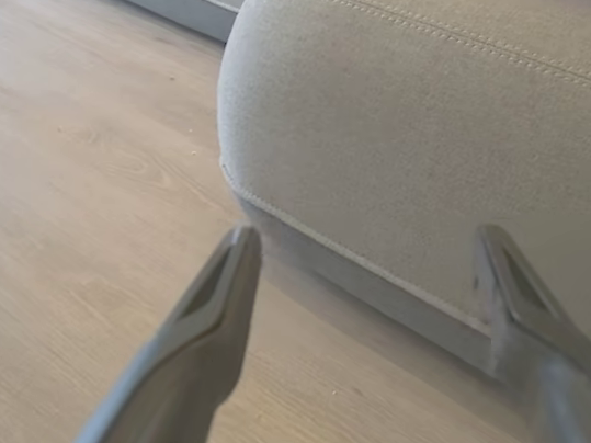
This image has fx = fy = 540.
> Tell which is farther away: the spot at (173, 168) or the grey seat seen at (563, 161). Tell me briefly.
The spot at (173, 168) sits farther back.
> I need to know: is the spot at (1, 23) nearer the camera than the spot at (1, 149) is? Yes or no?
No
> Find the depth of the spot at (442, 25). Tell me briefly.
Its depth is about 0.379 meters.
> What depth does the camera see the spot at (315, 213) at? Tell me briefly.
Its depth is about 0.510 meters.
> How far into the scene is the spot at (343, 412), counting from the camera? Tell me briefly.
It's 0.515 meters away.
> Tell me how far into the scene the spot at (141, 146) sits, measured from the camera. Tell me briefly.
Around 0.838 meters.
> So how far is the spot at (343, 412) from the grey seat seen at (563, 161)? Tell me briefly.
That's roughly 0.310 meters.
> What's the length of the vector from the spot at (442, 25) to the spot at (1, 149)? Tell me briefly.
It's about 0.670 meters.
